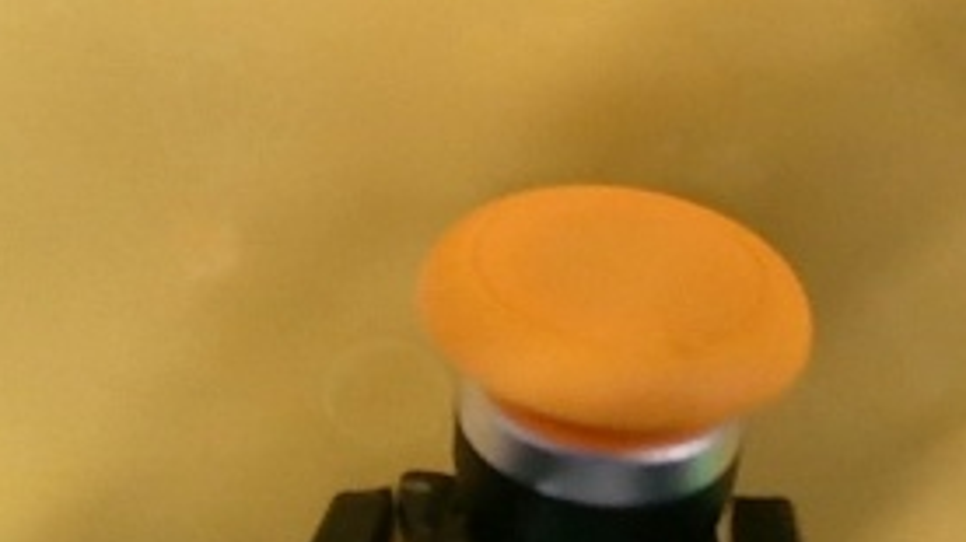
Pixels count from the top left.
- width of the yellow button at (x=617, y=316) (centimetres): 3.8
